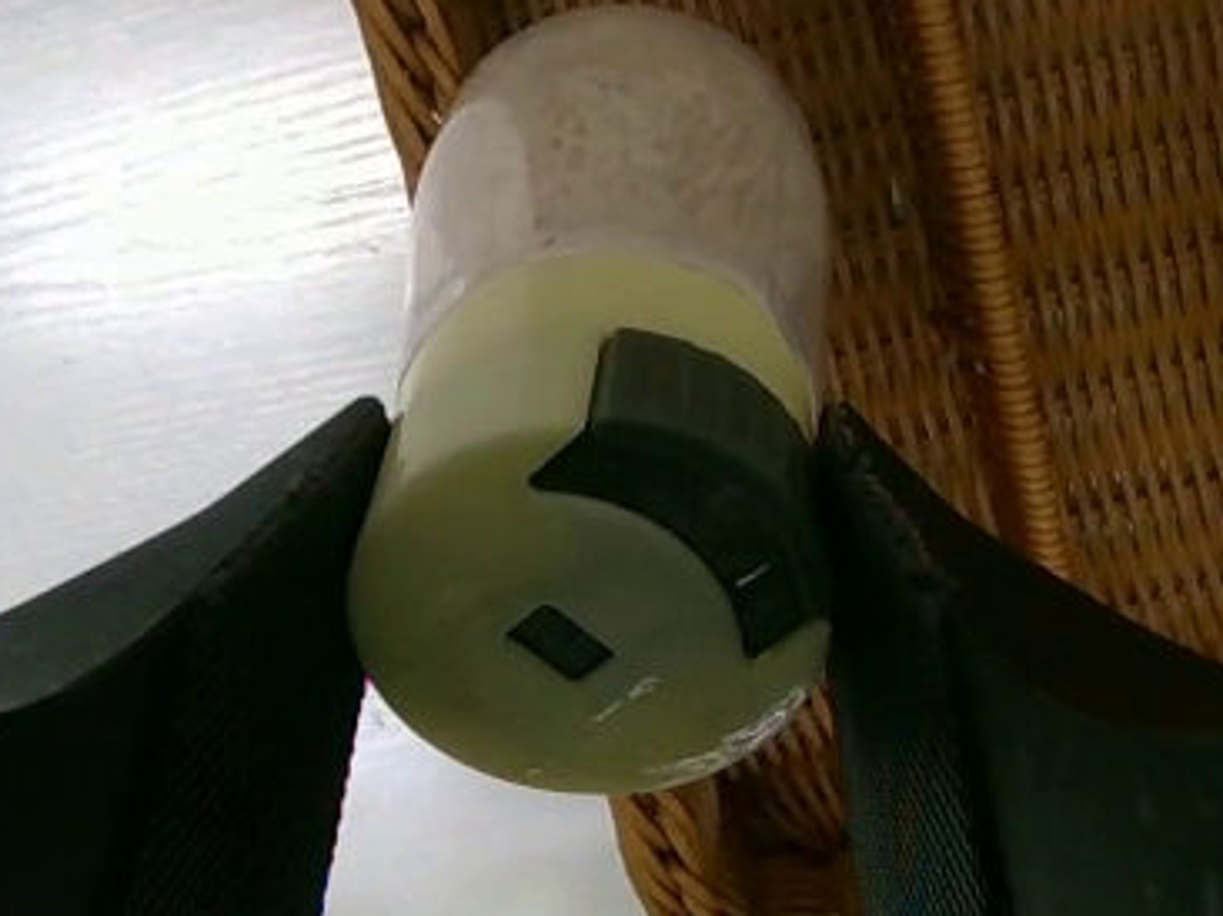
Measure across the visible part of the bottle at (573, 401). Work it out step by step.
True size ≈ 4.3 cm
Opposite edges: (395, 401), (820, 401)
Apparent size = 820 - 395 = 425 px
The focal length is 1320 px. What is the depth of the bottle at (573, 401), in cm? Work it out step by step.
Depth = focal length * true size / apparent size = 1320 * 4.3 / 425 = 13.4 cm
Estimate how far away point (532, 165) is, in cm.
15.8
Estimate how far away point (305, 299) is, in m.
0.321
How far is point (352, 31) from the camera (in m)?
0.309
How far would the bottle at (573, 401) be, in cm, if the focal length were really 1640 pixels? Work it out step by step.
Depth = focal length * true size / apparent size = 1640 * 4.3 / 425 = 16.6 cm
